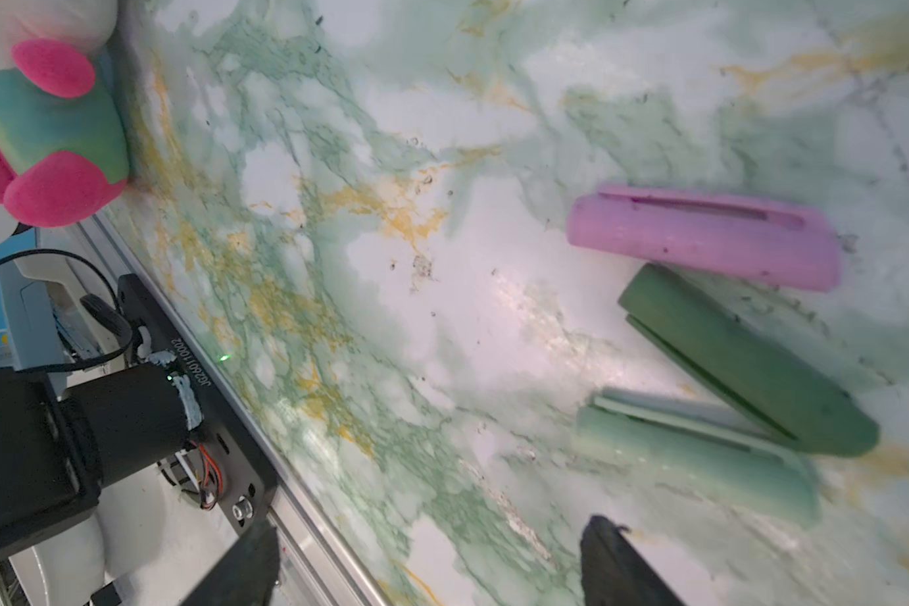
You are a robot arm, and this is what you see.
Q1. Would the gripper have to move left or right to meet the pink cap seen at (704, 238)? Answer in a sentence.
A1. Measured against the claw, the pink cap seen at (704, 238) lies right.

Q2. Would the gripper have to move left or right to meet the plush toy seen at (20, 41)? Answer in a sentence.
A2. Measured against the claw, the plush toy seen at (20, 41) lies left.

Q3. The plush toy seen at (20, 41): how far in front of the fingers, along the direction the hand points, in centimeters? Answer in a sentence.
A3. Depth-wise, along the approach, the plush toy seen at (20, 41) lies in front of the fingers by 19.1 cm.

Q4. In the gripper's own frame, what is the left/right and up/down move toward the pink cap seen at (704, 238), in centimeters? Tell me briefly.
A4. You'd move 6.8 cm right and 5.1 cm up.

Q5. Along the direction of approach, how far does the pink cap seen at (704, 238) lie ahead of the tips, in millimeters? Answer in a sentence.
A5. For the fingertips to be even with the pink cap seen at (704, 238), the arm must advance 39 mm.

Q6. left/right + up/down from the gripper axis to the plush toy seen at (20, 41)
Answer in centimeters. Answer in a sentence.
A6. It's 20.6 cm left and 9.4 cm up in the gripper's frame.

